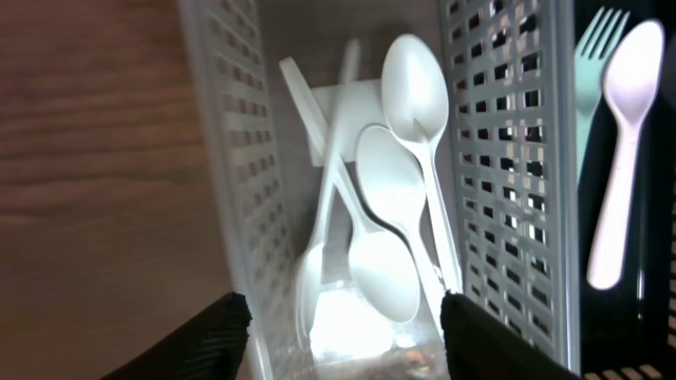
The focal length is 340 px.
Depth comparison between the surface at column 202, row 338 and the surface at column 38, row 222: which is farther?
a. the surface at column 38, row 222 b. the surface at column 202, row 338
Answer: a. the surface at column 38, row 222
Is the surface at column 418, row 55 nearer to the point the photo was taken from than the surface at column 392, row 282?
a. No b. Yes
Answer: b. Yes
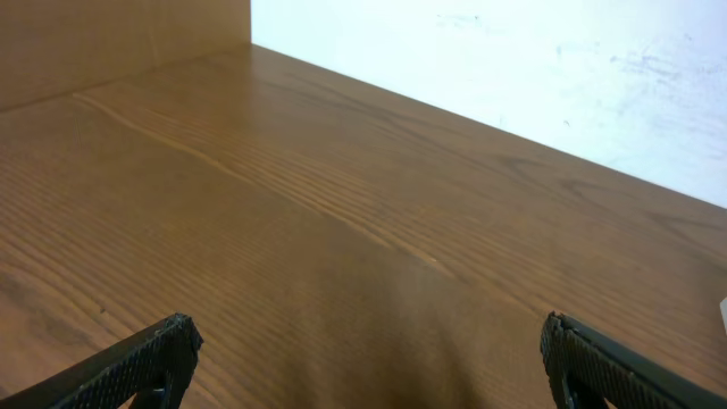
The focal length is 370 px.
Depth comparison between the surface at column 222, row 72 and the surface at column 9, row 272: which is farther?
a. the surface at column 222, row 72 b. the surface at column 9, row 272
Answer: a. the surface at column 222, row 72
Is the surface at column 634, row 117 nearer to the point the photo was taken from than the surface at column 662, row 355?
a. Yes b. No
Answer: b. No
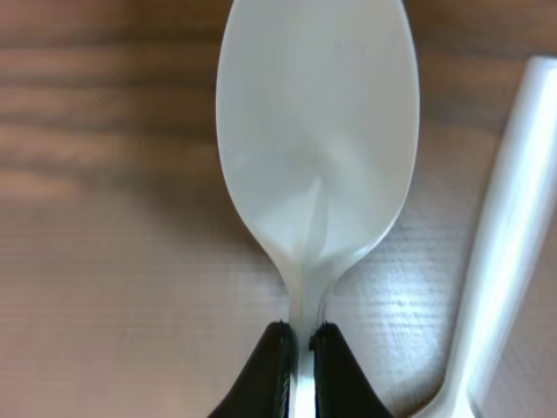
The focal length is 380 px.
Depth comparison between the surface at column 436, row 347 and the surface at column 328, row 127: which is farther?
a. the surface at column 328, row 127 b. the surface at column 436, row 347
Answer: b. the surface at column 436, row 347
